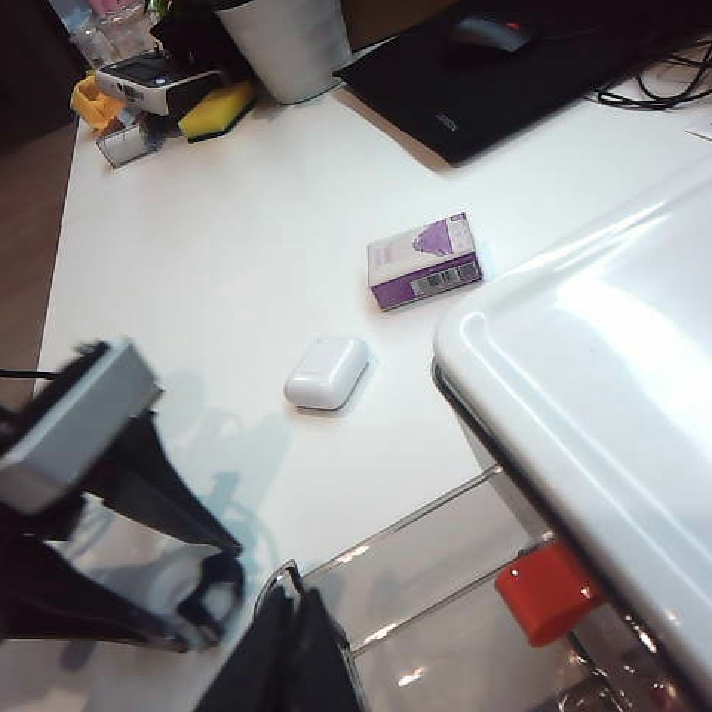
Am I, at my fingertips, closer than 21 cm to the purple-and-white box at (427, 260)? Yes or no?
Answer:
No
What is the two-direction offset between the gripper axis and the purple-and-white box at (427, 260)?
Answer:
Right by 4.6 cm and down by 10.0 cm
